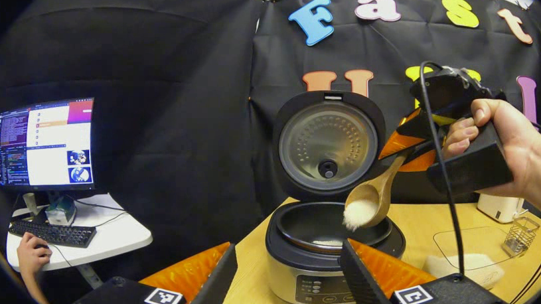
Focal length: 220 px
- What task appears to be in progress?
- Adding rice to a cooker
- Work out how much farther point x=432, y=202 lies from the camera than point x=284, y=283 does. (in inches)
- ~16.4 in
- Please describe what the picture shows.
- A hand-held gripper with orange jaws holds a wooden spoon of white grains over an open cooker on a wooden table, while a computer monitor and a hand on a keyboard are visible to the left against a black backdrop with colourful letters.
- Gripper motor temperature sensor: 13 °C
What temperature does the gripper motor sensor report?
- 13 °C
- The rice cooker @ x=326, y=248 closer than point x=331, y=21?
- yes
